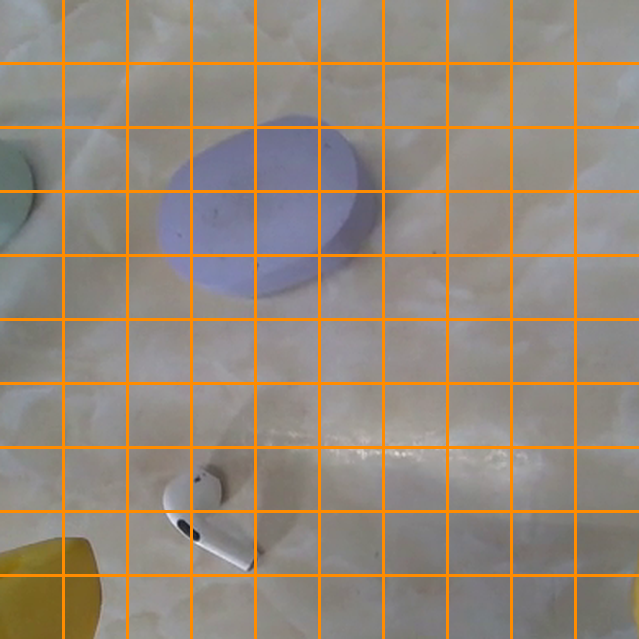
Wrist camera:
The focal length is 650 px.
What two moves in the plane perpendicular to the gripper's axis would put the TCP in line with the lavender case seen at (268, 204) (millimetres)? left: 24 millimetres / up: 29 millimetres
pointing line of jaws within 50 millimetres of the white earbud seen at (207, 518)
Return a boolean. false
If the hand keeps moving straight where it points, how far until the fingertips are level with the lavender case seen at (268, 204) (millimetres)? ~93 millimetres
